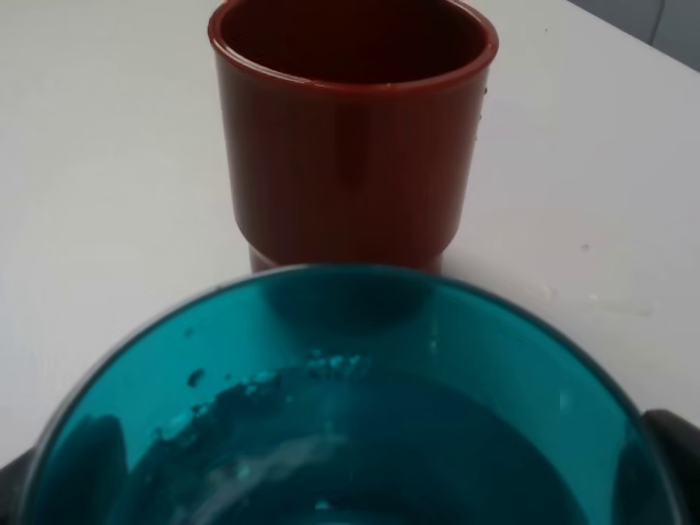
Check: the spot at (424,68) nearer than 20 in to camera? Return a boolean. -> true
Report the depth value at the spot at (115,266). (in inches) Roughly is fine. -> 10 in
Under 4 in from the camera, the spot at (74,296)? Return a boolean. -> false
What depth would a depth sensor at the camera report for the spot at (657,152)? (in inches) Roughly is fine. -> 12 in
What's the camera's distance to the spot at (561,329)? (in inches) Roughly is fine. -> 9 in
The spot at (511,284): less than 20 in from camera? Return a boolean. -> true
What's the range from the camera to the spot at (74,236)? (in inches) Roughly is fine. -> 10 in
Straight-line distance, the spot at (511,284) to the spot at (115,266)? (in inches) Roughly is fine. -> 6 in
